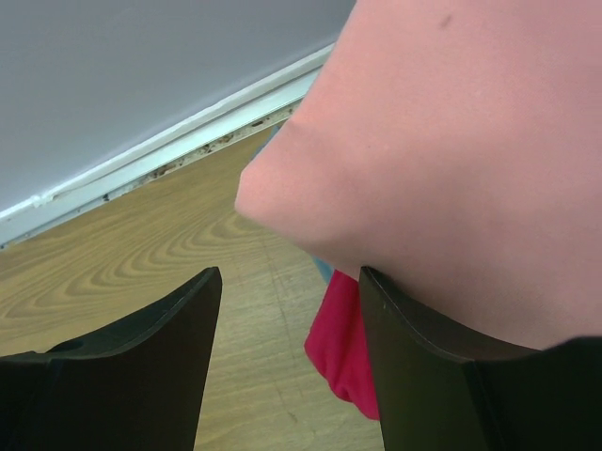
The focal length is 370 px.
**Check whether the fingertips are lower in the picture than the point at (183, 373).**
No.

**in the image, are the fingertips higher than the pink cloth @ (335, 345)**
Yes.

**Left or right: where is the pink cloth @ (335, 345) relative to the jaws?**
I'd say right.

